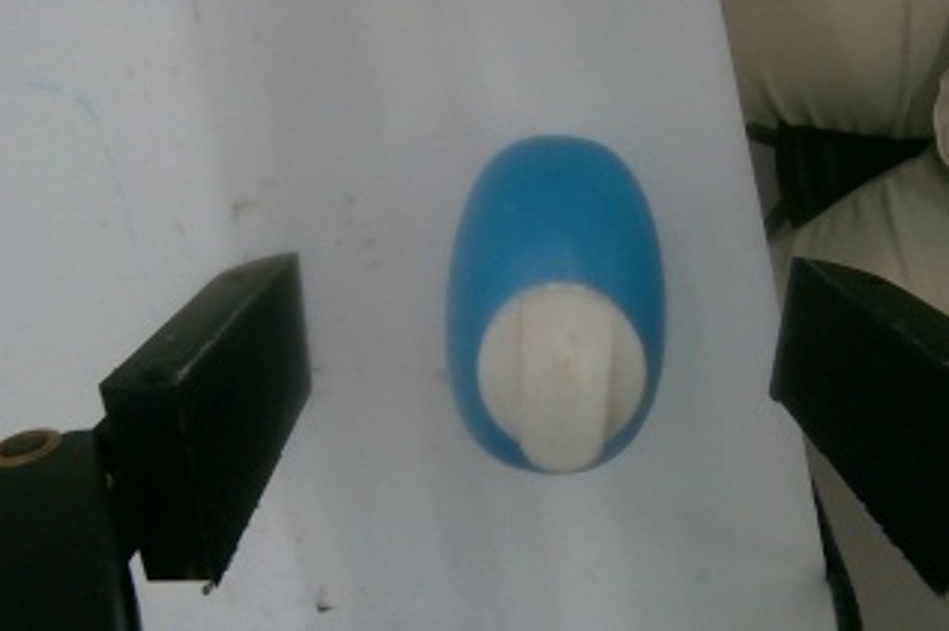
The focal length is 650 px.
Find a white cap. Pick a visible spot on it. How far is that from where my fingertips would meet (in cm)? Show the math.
Where the fingertips would meet: at (535, 309), depth ≈ 11.2 cm
White cap: at (561, 369), depth ≈ 12.5 cm
Forward = object depth - fingertip depth = 12.5 - 11.2 = 1.3 cm
Right of the fingertips ≈ 0.6 cm
Down from the fingertips ≈ 1.2 cm
Straight-line distance = √(forward² + right² + down²) = √(1.3² + 0.6² + 1.2²) = 1.9 cm
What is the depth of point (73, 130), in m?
0.32
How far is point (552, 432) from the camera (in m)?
0.13
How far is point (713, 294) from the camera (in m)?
0.30
